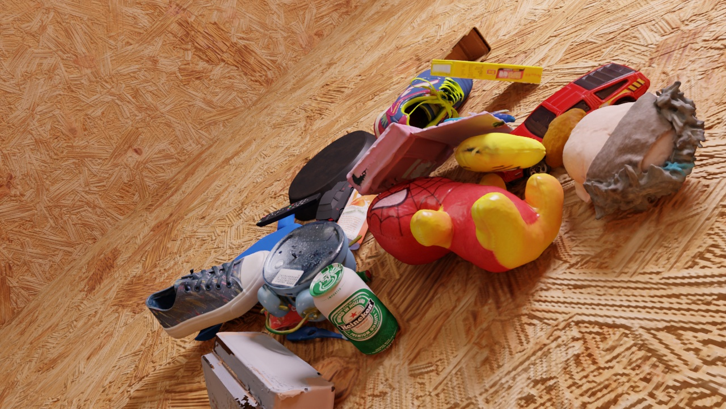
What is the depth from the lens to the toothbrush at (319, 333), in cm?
63.7
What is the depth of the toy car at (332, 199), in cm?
82.2
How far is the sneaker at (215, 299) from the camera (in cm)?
76.9
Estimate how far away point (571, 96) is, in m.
0.584
